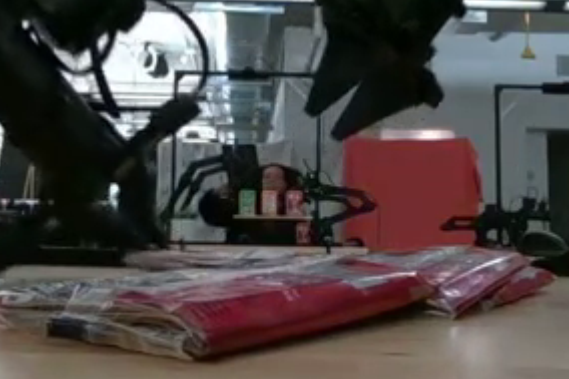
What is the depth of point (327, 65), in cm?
49.8
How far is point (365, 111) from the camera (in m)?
0.551
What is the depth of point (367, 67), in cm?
48.4
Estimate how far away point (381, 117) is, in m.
0.548
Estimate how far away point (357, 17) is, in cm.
47.0
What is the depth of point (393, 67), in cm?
55.5
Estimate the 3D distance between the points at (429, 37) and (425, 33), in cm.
0.8
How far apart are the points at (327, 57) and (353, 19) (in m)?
0.038
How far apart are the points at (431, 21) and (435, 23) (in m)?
0.005
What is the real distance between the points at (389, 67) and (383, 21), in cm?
10.8
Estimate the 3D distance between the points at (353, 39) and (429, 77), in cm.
10.6
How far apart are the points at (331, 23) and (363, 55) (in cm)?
3.7
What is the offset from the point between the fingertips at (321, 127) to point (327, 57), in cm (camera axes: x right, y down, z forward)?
0.2, -5.1, -3.3
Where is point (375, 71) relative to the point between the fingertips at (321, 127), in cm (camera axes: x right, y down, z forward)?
5.0, -5.1, 3.2
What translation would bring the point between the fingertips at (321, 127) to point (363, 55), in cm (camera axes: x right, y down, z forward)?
2.5, -4.8, -5.7
